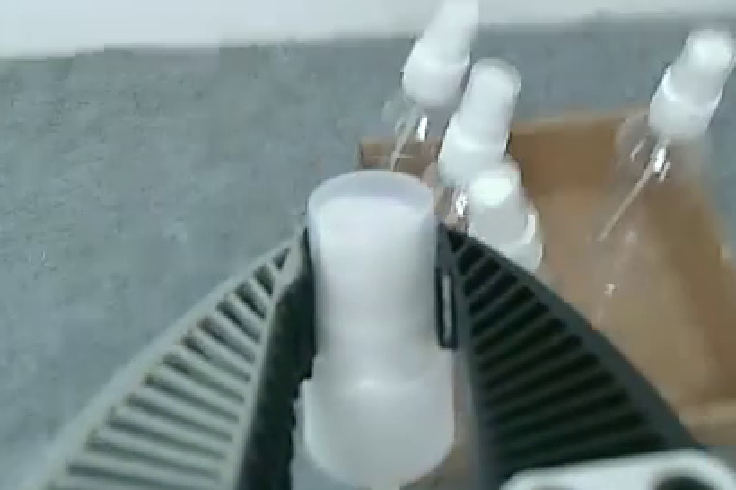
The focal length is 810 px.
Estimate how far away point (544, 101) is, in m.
0.495
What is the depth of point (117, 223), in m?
0.433
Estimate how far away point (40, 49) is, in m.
0.533
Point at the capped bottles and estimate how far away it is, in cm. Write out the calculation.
Pixel: (478, 130)
Edge pixels: (447, 131), (504, 156)
Size in the image = sqrt((504 - 447)^2 + (156 - 131)^2) = 62 px
Physical size: about 2.3 cm
Depth = focal length * physical size / size in the image = 810 * 2.3 / 62 = 30.0 cm
